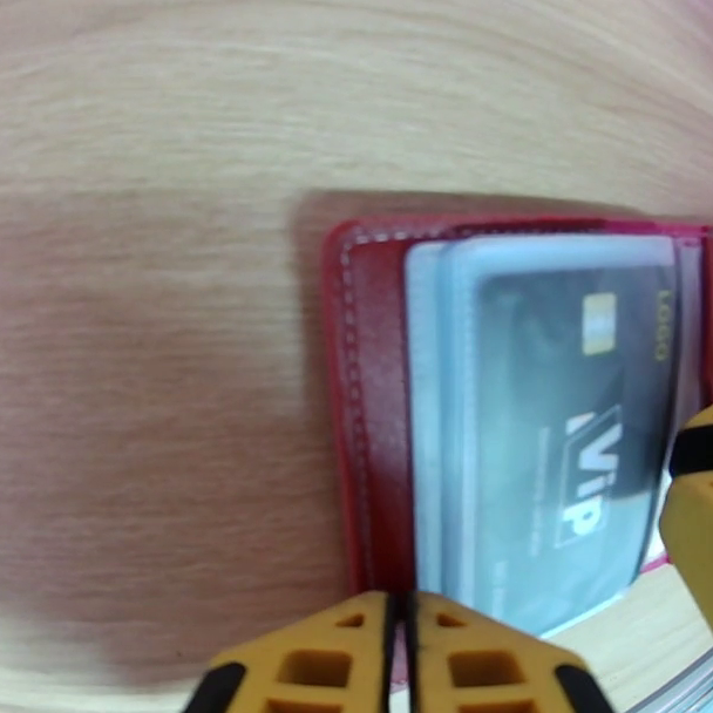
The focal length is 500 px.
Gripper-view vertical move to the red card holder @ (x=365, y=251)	up
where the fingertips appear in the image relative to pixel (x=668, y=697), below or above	above
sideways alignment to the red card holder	left 6 mm
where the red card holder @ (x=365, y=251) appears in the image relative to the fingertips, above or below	above
